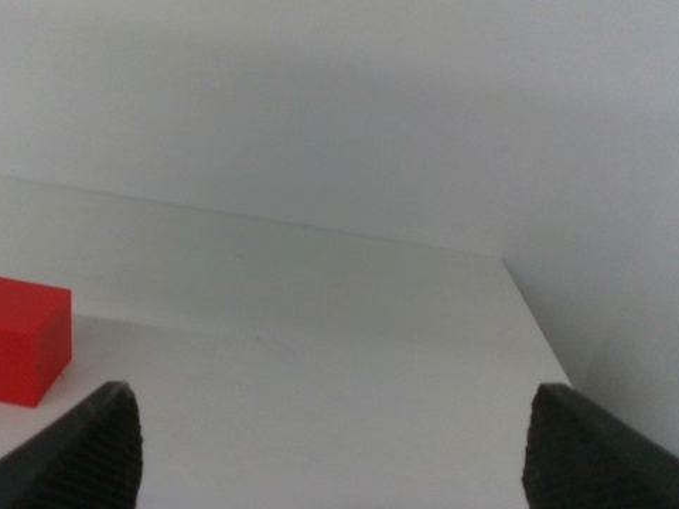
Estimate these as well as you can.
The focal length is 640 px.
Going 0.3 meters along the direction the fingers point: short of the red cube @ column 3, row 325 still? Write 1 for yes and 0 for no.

0

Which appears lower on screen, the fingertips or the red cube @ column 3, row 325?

In the shot, the fingertips appear lower than the red cube @ column 3, row 325.

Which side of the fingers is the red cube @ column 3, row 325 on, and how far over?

Maybe 0.168 meters left.

